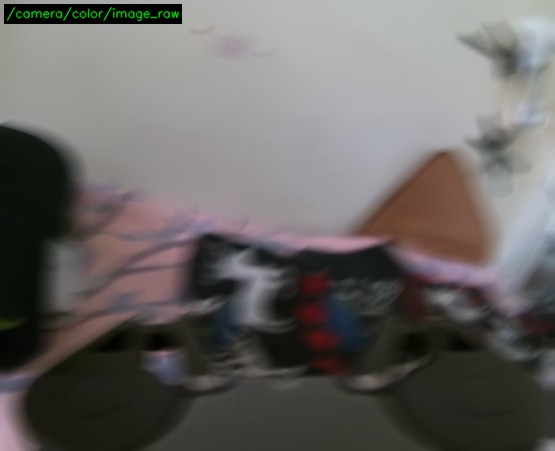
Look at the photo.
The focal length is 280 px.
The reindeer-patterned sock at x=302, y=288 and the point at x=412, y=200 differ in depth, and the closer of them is the reindeer-patterned sock at x=302, y=288.
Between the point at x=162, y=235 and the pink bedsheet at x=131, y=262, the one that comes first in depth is the pink bedsheet at x=131, y=262.
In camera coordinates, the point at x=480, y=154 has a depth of 400 mm.
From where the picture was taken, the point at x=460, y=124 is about 364 mm away.
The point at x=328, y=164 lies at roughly 357 mm from the camera.
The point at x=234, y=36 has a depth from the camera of 255 mm.
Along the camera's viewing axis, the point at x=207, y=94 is 283 mm out.
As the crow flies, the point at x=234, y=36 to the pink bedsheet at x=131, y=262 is 259 mm.
